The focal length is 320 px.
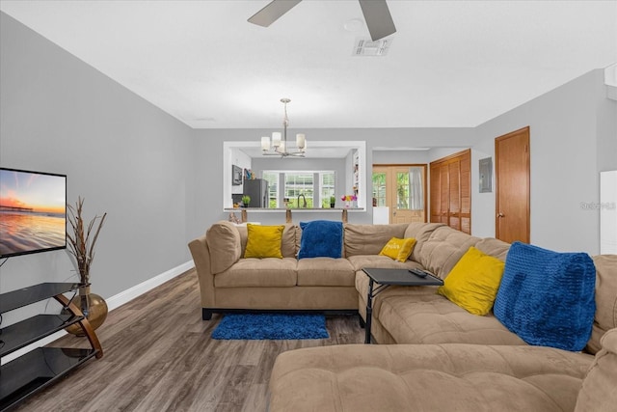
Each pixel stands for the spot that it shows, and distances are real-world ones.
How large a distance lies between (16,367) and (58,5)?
2.53 m

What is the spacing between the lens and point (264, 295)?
321cm

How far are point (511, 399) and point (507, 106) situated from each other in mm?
4871

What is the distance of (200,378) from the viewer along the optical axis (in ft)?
6.92

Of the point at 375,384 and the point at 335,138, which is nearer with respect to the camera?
the point at 375,384

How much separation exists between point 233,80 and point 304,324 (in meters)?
2.78

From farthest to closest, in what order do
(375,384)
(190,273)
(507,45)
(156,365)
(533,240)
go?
(190,273), (533,240), (507,45), (156,365), (375,384)

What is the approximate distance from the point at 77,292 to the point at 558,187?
5335 mm

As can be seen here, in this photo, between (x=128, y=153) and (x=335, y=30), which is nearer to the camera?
(x=335, y=30)

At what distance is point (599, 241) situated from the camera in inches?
133

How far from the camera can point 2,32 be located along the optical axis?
235 cm

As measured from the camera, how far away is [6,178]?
7.15 ft

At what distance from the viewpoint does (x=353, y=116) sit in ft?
16.9

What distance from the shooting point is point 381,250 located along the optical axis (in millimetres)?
3965

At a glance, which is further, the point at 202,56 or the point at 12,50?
the point at 202,56

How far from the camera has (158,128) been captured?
181 inches

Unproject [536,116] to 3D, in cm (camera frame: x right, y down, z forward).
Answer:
(311, -122, 436)

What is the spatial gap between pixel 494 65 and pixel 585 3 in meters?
1.02

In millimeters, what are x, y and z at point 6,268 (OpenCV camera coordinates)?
(-2191, 454, 2316)

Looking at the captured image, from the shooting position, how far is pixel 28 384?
1.91m

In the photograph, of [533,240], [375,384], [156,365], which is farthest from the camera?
[533,240]

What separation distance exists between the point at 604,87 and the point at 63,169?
18.2 feet

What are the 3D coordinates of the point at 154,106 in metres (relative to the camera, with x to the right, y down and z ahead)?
(-2.18, -1.41, 4.53)
